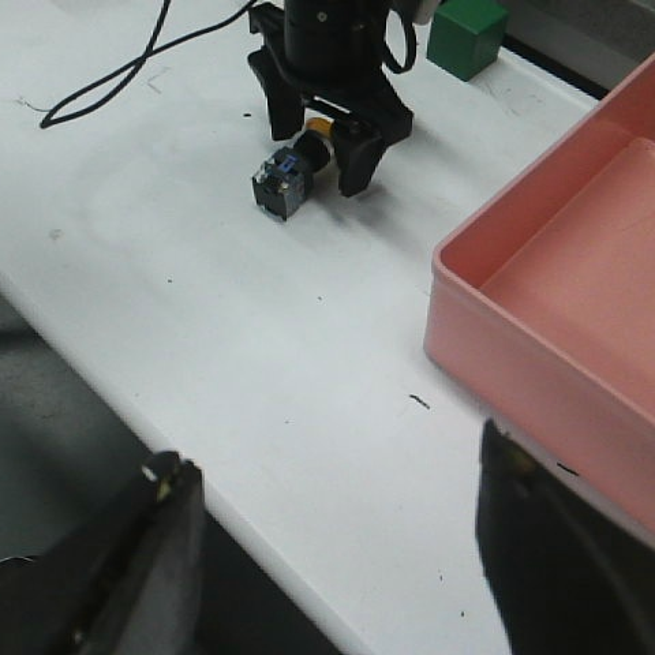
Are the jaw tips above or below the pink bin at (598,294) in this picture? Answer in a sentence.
The jaw tips appear below the pink bin at (598,294) in the picture.
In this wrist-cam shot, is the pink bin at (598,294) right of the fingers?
Yep.
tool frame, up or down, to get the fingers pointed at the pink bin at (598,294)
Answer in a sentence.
Move down.
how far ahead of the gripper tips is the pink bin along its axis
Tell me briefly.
Close to 359 millimetres.
